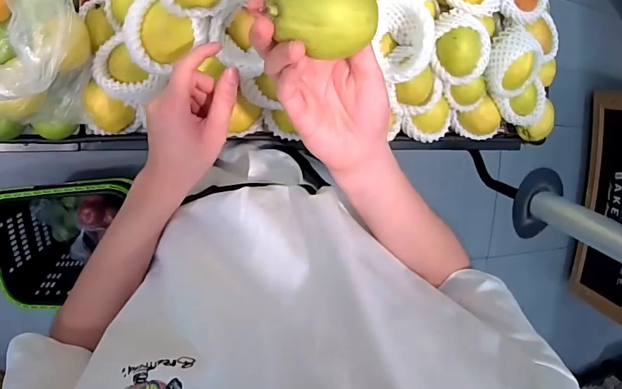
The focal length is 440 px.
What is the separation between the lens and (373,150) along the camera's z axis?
373mm

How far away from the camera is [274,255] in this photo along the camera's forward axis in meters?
0.38

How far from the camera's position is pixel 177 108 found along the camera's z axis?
0.36 meters

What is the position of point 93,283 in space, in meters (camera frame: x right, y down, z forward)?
(-0.216, 0.095, 0.393)

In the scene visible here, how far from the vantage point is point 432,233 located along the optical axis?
443 mm

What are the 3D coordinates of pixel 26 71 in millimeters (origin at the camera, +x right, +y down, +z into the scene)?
(-292, -128, 367)

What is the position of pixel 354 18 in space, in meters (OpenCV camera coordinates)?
(0.031, -0.110, 0.260)

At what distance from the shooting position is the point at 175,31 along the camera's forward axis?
406 mm

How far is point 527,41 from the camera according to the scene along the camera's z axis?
49.4cm

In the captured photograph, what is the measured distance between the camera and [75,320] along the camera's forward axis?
382mm

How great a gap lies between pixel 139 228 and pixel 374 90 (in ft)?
0.84

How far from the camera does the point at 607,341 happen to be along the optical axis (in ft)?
7.01

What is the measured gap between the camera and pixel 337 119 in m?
0.35
